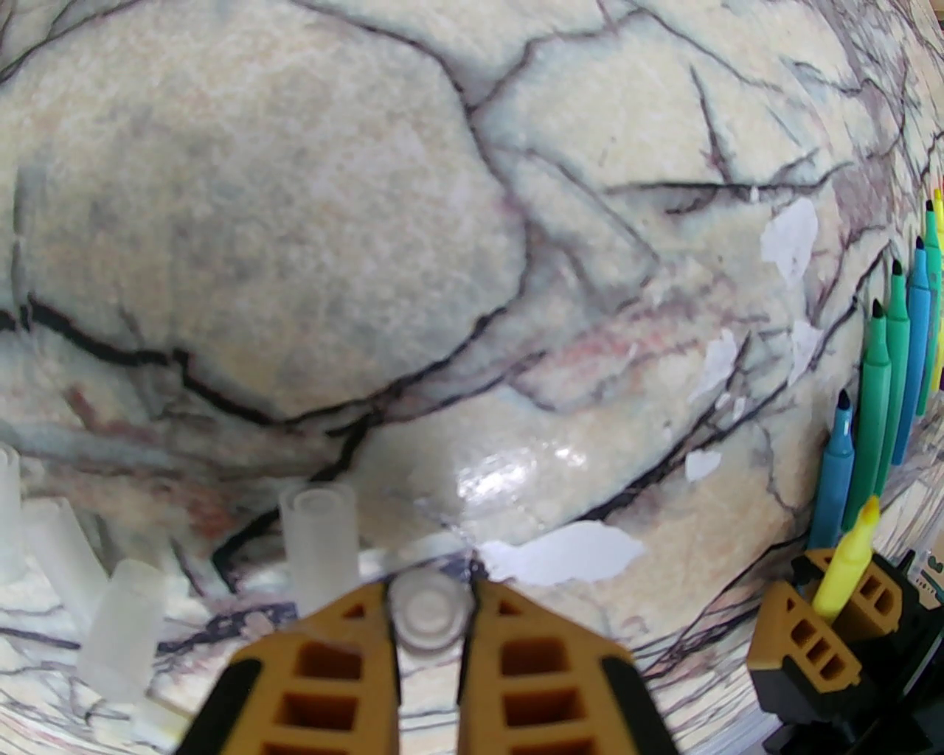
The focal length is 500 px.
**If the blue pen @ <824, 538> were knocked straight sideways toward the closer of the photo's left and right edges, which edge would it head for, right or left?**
right

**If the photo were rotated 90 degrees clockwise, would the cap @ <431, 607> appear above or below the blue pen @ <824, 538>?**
above

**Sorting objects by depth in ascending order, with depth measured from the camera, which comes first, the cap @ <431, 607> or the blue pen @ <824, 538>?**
the cap

